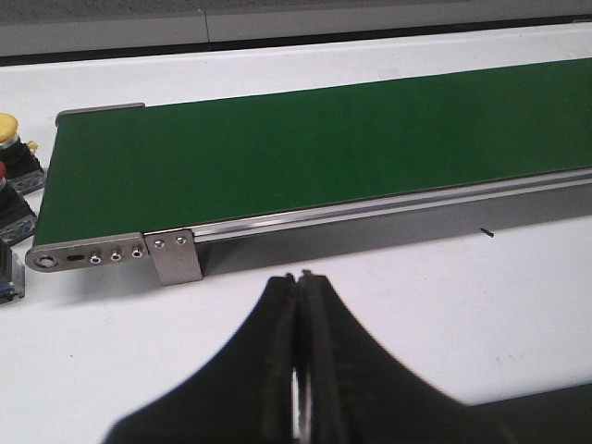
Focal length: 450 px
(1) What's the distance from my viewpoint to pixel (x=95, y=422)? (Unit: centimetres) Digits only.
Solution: 31.1
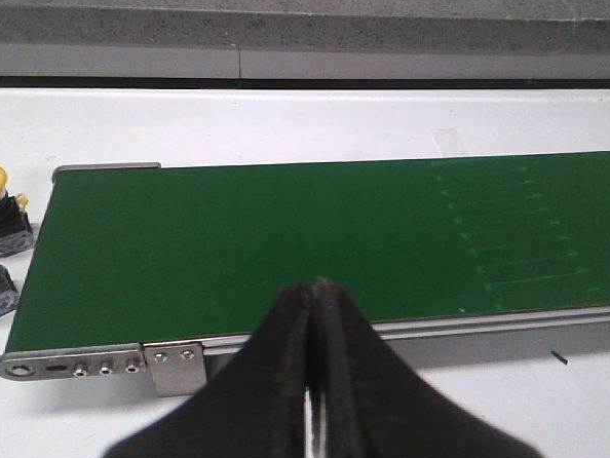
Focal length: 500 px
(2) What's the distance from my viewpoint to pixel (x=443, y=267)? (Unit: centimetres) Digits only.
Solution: 35.0
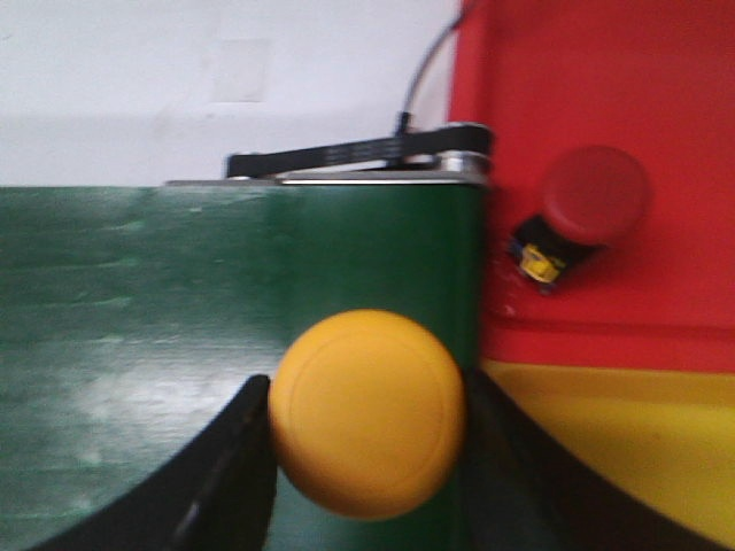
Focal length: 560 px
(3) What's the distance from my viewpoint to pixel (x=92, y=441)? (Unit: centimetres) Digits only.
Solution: 19.9
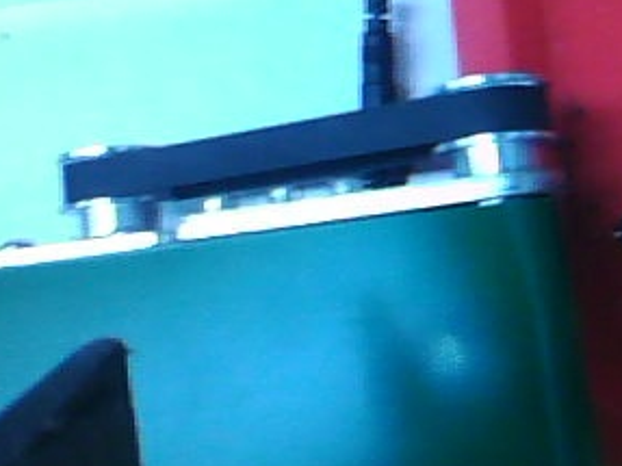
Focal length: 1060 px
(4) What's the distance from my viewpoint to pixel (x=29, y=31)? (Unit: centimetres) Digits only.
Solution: 31.4
